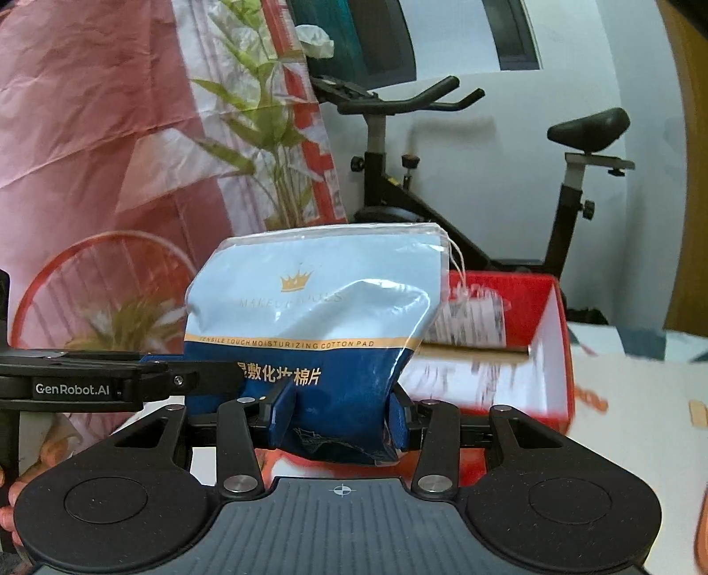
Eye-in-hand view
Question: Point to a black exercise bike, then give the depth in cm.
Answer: (x=375, y=177), 96.2 centimeters

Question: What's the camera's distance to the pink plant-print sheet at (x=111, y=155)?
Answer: 41.0 centimeters

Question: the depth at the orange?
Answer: orange not found

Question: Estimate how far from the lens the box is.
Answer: 40.9 centimeters

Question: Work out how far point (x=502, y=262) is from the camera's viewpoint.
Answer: 88.8 centimeters

